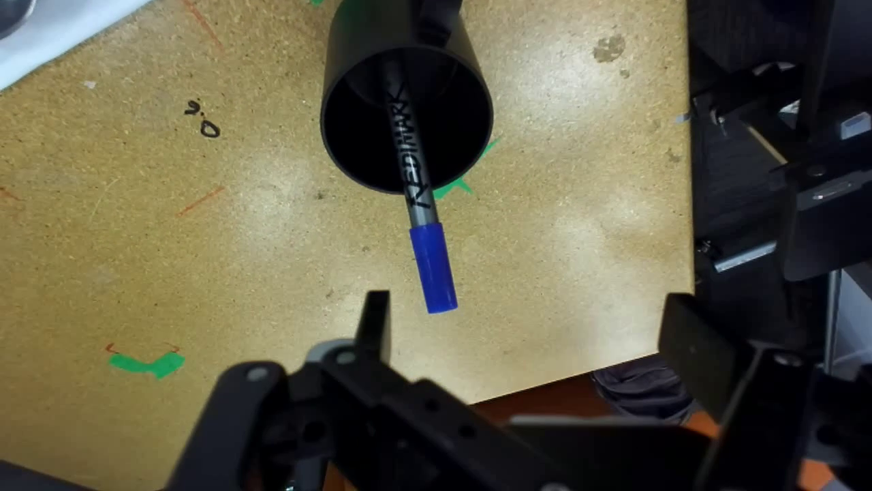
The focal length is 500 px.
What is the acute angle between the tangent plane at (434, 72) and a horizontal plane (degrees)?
6
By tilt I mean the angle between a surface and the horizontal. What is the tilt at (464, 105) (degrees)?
86
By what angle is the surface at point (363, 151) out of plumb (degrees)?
6
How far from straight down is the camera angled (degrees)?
47
